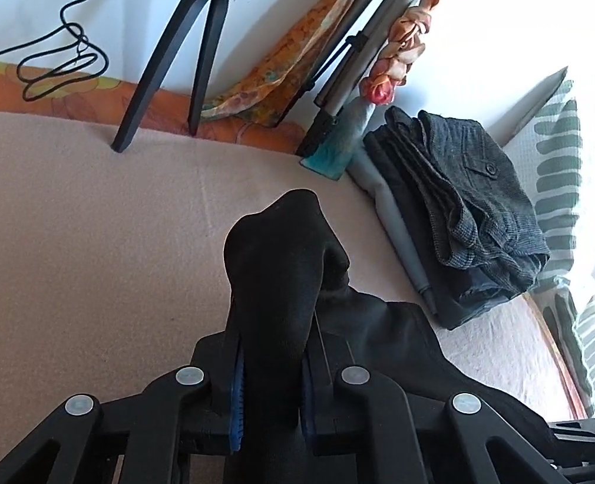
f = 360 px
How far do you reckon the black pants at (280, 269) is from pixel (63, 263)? 15.7 centimetres
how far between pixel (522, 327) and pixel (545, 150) 37.4 centimetres
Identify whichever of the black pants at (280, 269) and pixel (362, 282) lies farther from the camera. pixel (362, 282)
